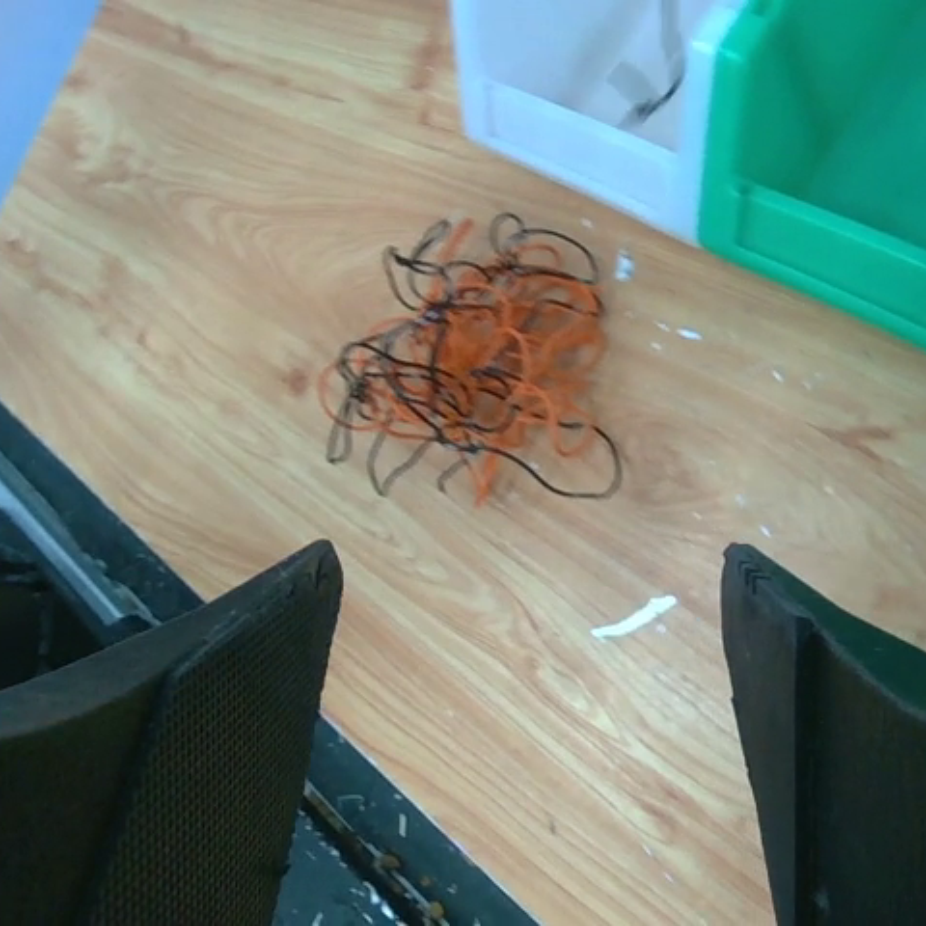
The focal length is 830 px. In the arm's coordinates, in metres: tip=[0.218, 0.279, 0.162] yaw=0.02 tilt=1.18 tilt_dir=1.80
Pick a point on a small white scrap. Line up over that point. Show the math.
Small white scrap: at (635, 620)
Where the gripper would land: (751, 623)
Error right in the picture ≈ -0.042 m
Error up in the picture ≈ 0.003 m
Picture right, in the arm's axes = (cos(yaw), sin(yaw)) = (cos(0.02), sin(0.02)) = (1.000, 0.020)
Picture up, in the arm's axes = (-sin(yaw), cos(yaw)) = (-0.020, 1.000)
Move = error right * picture right + error up * picture up = -0.042 * (1.000, 0.020) + 0.003 * (-0.020, 1.000) = (-0.042, 0.002) m
New position = tip + move = (0.218, 0.279) + (-0.042, 0.002) = (0.176, 0.281) m
Distance to move = sqrt((-0.042)^2 + 0.002^2) = 0.042 m
Lined up before the move (within 0.02 m)? 0.042 >= 0.02, so no
